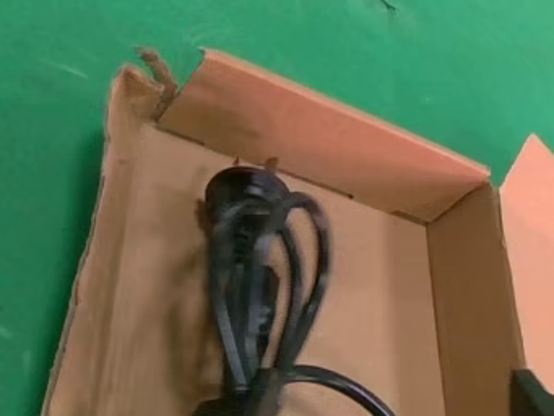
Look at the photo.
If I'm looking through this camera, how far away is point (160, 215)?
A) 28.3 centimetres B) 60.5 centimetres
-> A) 28.3 centimetres
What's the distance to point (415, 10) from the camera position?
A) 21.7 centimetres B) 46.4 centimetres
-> B) 46.4 centimetres
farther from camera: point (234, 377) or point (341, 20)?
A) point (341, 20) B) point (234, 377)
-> A) point (341, 20)
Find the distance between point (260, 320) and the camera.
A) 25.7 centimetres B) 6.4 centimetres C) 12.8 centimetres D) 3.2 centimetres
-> A) 25.7 centimetres
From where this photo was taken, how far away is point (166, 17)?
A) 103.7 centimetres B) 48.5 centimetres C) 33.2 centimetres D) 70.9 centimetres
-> C) 33.2 centimetres
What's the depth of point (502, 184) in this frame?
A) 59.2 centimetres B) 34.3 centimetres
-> B) 34.3 centimetres
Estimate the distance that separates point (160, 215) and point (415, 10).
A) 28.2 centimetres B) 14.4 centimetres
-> A) 28.2 centimetres
